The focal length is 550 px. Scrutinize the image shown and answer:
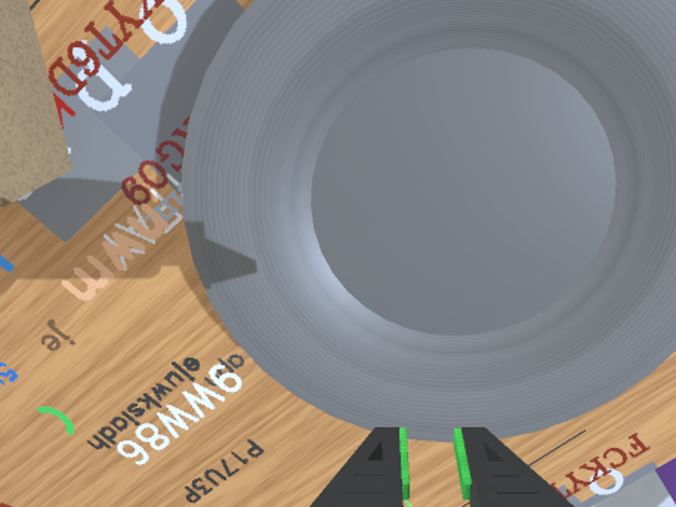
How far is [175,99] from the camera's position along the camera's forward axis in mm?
172

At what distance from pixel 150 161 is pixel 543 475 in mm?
192

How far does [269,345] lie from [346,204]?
5.4 centimetres

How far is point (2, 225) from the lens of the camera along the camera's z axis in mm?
194

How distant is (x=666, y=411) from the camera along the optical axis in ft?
0.686

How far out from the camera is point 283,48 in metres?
0.151

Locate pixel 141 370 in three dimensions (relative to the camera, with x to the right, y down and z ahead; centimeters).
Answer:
(-7.3, 4.3, 21.5)

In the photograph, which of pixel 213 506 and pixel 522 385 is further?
pixel 213 506

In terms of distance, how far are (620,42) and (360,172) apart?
0.273 ft

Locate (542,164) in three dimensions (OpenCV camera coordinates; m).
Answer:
(0.064, -0.028, 0.168)

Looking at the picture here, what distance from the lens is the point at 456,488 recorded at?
231 mm

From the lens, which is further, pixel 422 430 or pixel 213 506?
pixel 213 506

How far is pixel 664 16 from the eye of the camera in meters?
0.140

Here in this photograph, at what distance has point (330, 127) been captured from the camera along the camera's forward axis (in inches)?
6.62

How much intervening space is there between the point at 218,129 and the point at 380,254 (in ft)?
0.215

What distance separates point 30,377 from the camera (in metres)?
0.220
